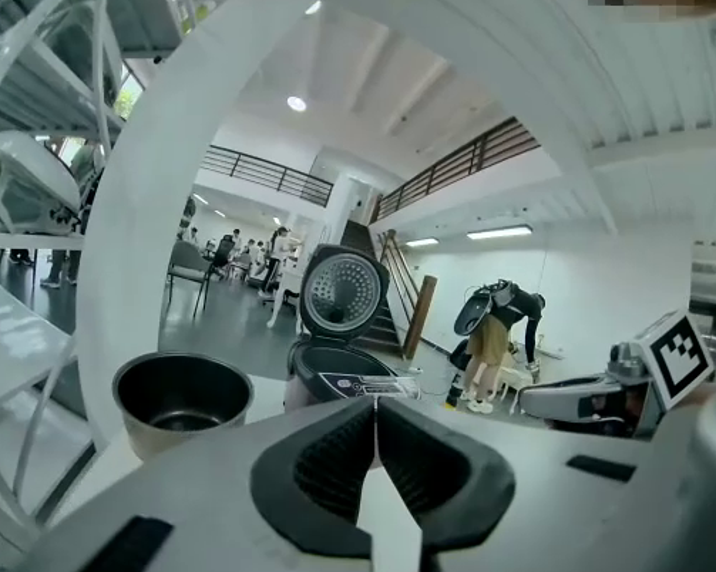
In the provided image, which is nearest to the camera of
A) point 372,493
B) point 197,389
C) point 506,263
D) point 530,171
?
point 372,493

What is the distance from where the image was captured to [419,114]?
4.349 m

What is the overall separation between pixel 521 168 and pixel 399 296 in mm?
2606

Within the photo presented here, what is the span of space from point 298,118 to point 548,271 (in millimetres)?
6602

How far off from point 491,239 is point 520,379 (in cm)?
250.2

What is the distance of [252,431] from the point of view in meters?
0.065

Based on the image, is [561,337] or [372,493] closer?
[372,493]

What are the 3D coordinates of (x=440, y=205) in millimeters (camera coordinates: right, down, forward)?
(1344, -1338, 3278)

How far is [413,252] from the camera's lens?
529.1 centimetres

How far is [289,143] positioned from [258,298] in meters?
4.337

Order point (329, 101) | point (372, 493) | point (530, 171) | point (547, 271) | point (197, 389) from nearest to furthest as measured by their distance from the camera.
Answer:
point (372, 493)
point (197, 389)
point (530, 171)
point (547, 271)
point (329, 101)

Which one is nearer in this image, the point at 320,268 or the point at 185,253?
the point at 320,268

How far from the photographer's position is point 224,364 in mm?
395

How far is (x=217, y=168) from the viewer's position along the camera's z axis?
4882 millimetres

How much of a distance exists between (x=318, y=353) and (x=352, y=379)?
9.00 inches

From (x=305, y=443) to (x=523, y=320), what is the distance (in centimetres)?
344.2

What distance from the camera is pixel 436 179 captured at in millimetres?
3745

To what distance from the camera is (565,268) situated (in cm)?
215.2

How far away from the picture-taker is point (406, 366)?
269.4 centimetres

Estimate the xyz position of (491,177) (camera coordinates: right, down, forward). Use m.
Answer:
(1.665, -1.397, 2.269)

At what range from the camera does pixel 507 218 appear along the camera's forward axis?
9.352ft

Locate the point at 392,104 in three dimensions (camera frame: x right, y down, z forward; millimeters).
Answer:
(777, -4486, 4362)
